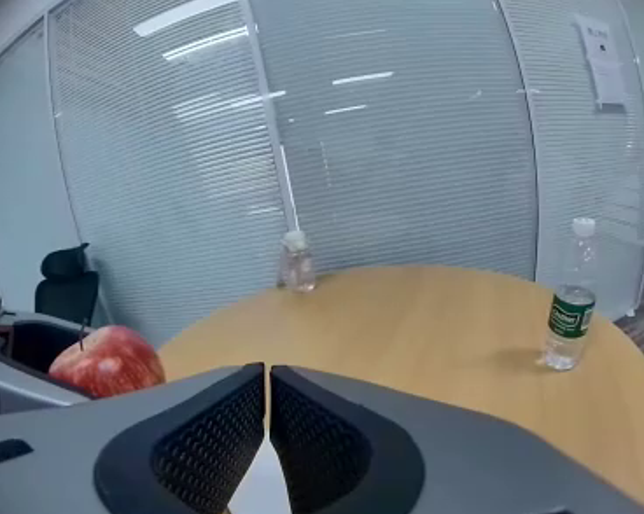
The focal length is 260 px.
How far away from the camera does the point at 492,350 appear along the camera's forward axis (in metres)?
0.425

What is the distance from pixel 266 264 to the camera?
102.6 centimetres

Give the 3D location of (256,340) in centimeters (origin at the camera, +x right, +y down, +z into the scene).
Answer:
(-14.2, 18.9, 57.0)

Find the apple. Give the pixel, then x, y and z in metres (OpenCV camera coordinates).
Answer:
(107,361), at (-0.117, 0.063, 0.115)

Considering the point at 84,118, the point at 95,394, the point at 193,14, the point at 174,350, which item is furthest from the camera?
the point at 84,118

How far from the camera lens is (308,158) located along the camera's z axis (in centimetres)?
91.1

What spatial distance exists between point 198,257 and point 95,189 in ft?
1.965

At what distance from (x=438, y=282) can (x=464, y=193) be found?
45.6cm

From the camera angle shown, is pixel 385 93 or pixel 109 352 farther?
pixel 385 93

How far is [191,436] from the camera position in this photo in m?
0.062

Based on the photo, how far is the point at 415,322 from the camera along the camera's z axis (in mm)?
555

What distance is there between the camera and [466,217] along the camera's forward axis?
988 mm

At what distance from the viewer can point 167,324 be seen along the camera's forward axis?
109.6 centimetres

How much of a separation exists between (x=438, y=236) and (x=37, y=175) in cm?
192.5

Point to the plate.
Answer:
(263, 495)

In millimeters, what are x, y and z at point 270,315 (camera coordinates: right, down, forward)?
(-131, 155, 675)

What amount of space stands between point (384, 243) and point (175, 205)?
0.833m

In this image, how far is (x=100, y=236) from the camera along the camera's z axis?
955 mm

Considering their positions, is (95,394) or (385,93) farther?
(385,93)
